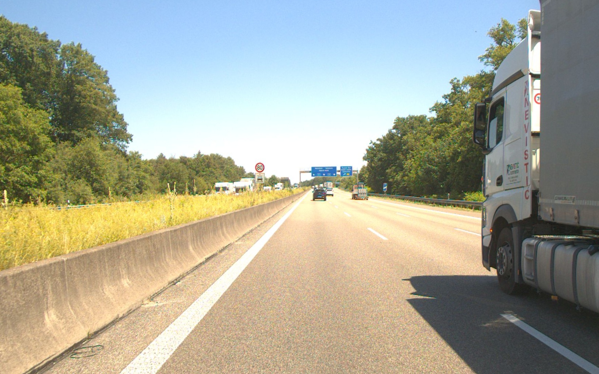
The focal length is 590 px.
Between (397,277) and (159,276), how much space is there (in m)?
4.35

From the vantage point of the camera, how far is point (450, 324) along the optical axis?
22.6ft

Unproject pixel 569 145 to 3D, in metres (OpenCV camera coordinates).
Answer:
(3.29, -0.49, 7.09)

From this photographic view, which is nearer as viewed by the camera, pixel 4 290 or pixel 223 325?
pixel 4 290

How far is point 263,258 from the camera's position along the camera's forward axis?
1394cm

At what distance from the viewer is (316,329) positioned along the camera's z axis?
21.8ft

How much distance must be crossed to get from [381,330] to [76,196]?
67.3 meters

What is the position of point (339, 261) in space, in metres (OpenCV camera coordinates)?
(0.89, 1.61, 13.35)

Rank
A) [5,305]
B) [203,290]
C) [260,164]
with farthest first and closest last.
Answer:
[260,164] > [203,290] > [5,305]

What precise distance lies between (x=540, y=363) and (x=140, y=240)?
5.70m

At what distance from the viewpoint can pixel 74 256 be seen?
257 inches

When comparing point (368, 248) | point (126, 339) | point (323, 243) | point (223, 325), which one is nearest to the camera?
point (126, 339)

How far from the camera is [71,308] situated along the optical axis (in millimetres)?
6104

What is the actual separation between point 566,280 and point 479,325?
1.18m

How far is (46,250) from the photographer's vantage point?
607cm

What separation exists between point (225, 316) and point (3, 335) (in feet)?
10.0

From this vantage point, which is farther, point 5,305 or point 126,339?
point 126,339

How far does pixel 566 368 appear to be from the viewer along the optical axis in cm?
517

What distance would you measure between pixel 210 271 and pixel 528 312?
241 inches

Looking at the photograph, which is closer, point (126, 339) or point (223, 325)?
point (126, 339)

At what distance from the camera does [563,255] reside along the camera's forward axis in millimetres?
6966

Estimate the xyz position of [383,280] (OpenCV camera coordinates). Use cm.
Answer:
(150, 159, 1050)

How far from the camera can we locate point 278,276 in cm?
1106
